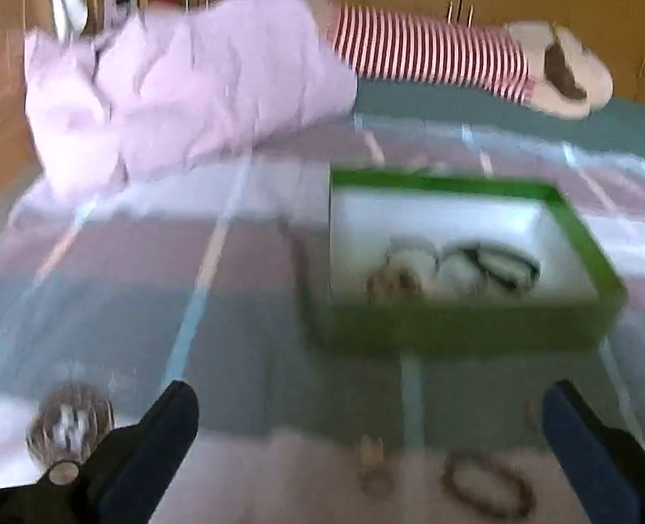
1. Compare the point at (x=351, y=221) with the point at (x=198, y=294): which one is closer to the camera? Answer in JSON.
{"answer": "point at (x=198, y=294)"}
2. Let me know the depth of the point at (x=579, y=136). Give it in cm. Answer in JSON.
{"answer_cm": 80.7}
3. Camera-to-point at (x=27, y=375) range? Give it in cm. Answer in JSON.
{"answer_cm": 31.4}
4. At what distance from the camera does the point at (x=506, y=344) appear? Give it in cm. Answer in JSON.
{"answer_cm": 35.0}
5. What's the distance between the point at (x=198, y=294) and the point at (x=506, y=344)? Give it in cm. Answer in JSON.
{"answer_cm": 29.0}
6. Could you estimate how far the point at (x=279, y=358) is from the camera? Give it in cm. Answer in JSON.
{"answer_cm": 35.5}
